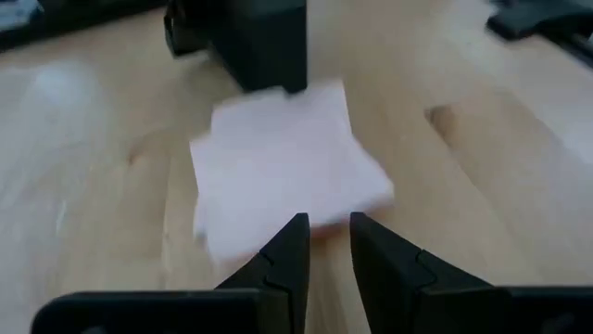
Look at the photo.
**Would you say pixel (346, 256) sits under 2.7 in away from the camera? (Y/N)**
N.

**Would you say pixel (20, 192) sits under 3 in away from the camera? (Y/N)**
N.

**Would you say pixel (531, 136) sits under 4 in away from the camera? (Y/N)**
N.

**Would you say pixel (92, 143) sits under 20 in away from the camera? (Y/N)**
Y.

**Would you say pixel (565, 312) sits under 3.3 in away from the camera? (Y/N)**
Y.

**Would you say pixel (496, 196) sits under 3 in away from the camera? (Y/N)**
N.

